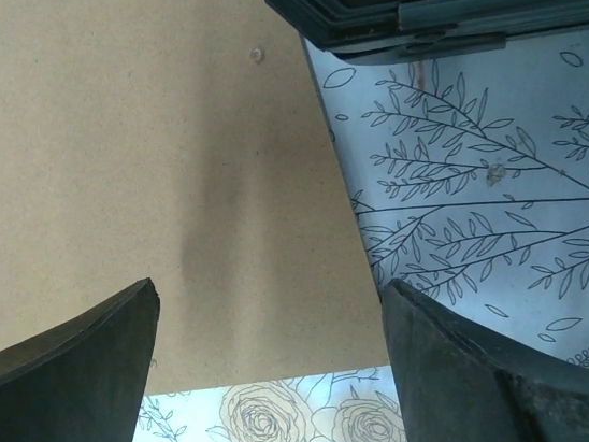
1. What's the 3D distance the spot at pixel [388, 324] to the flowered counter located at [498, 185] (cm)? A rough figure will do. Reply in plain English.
The real-world distance between the spot at pixel [388, 324] and the flowered counter located at [498, 185] is approximately 5 cm.
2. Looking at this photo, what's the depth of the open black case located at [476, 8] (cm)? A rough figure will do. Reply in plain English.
Looking through the camera, the open black case located at [476, 8] is about 9 cm away.
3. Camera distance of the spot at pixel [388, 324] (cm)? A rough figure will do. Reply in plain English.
In camera coordinates, the spot at pixel [388, 324] has a depth of 14 cm.
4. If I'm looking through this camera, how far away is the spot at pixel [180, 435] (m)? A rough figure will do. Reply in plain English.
The z-distance from the camera to the spot at pixel [180, 435] is 0.20 m.
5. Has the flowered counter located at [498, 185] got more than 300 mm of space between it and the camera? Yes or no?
No
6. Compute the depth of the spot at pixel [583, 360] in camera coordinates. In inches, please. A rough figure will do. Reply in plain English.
The camera sees the spot at pixel [583, 360] at a depth of 5 in.
